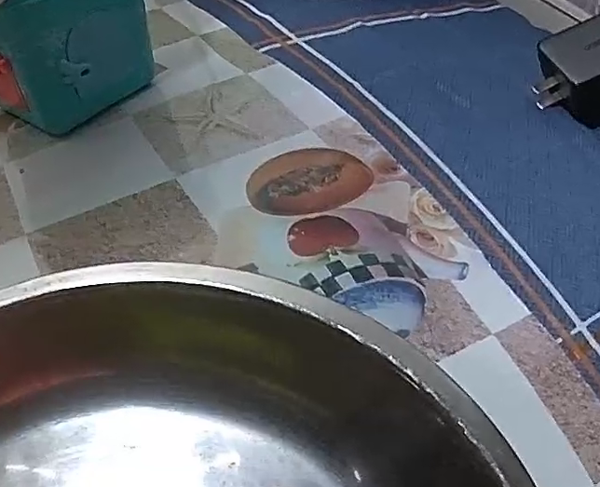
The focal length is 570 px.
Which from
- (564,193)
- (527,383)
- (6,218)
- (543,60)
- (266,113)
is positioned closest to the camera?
(527,383)

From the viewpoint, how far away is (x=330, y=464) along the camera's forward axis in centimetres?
15.4

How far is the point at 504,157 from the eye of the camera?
10.30 inches

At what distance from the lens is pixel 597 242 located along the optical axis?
0.230 m

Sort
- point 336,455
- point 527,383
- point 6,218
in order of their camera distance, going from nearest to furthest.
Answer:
point 336,455, point 527,383, point 6,218

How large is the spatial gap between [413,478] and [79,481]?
98mm

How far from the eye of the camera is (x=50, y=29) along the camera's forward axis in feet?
0.741

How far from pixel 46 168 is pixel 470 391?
0.204 metres

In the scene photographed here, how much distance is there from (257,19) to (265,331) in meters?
0.260

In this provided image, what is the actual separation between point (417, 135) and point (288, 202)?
0.265 feet

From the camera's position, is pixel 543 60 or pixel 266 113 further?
pixel 543 60

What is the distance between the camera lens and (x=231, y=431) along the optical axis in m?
0.161

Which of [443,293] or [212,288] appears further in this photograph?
[443,293]

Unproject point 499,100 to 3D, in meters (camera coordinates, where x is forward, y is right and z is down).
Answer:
(0.299, 0.112, -0.084)

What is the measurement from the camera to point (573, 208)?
9.57 inches

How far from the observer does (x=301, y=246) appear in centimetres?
21.3

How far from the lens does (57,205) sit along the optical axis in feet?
0.752

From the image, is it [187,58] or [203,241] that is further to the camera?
[187,58]

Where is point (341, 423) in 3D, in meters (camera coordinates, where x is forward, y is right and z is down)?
(0.153, 0.012, 0.049)

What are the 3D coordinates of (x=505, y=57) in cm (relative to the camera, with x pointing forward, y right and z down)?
(33.9, 13.4, -12.5)

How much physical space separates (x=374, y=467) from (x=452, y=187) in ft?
0.446

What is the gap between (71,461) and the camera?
6.02 inches

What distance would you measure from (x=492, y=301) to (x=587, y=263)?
56 millimetres
